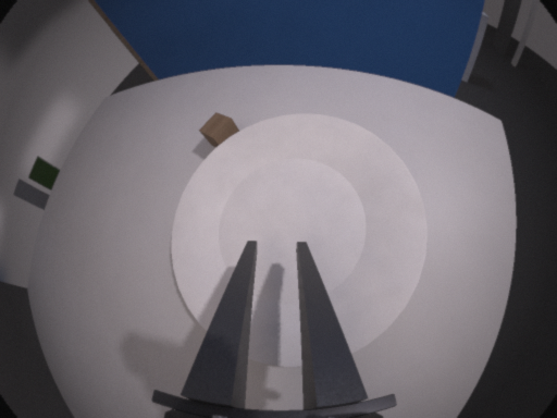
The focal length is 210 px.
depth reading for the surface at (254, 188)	8.1 inches
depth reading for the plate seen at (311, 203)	7.2 inches
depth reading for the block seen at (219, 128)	8.4 inches
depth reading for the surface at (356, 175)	7.0 inches
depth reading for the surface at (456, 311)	4.6 inches
